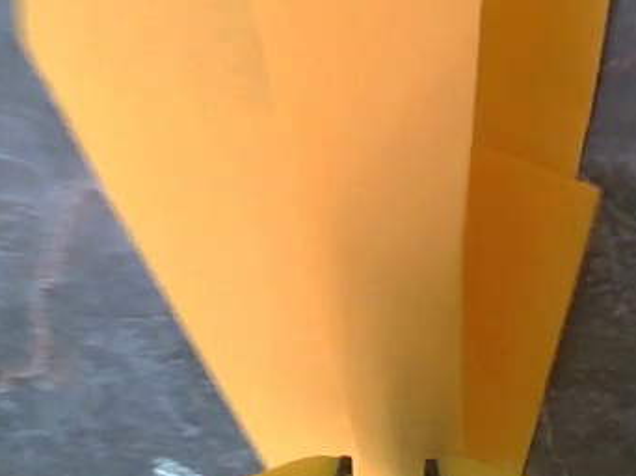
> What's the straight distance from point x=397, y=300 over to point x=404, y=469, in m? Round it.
About 0.03 metres.
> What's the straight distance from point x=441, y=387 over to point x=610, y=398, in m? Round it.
About 0.02 metres.
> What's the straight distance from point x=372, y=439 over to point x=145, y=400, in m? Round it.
About 0.05 metres.
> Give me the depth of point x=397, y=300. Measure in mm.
About 101 millimetres.
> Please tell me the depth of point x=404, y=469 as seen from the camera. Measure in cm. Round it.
About 11 centimetres.
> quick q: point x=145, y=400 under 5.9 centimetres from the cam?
No.
